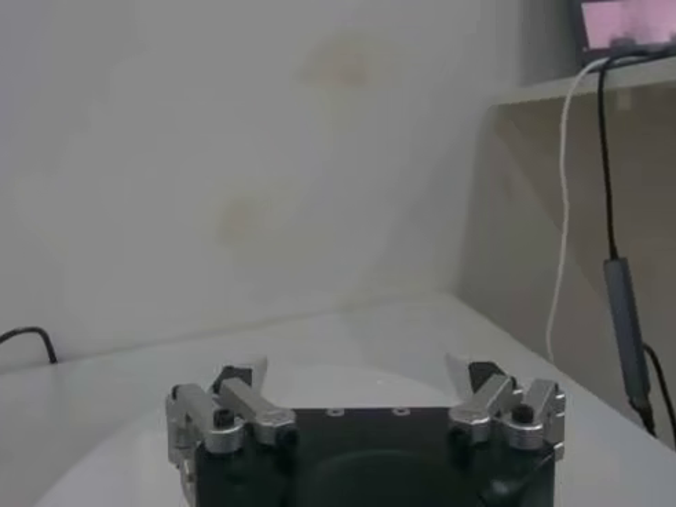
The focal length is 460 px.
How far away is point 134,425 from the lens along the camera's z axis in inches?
14.50

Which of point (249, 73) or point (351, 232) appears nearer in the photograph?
point (249, 73)

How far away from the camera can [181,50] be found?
0.522m

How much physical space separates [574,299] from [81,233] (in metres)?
0.719

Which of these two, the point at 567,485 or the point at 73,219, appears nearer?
the point at 567,485

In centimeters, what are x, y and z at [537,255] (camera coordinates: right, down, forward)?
(30.8, 0.3, 69.8)

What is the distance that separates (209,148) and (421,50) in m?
0.300

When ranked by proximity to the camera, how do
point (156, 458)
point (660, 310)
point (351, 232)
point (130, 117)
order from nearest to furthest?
point (156, 458), point (130, 117), point (351, 232), point (660, 310)

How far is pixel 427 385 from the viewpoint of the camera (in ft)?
1.408

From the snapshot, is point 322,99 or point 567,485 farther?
point 322,99

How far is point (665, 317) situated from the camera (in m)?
0.769

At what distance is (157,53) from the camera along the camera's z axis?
0.517 metres

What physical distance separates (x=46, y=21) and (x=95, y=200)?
0.194 metres

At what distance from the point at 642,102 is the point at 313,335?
58.9 centimetres

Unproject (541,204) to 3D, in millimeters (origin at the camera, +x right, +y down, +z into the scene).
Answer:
(306, -73, 682)

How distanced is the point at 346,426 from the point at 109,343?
0.510 m

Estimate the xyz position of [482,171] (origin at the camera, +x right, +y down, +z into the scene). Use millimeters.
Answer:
(206, -116, 648)

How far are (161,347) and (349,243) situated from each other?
27.7cm

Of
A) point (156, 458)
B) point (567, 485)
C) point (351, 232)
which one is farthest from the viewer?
point (351, 232)

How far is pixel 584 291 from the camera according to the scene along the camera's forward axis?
2.381 ft

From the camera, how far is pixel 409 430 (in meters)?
0.153

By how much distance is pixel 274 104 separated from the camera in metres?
0.560

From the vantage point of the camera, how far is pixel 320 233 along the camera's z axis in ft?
1.993
